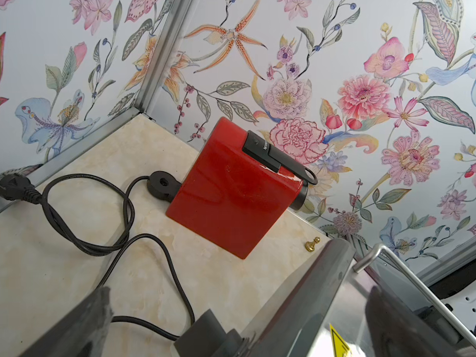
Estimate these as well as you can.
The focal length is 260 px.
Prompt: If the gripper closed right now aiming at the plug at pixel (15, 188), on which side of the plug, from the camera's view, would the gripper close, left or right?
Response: Right

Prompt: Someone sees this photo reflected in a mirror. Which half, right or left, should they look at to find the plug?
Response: Right

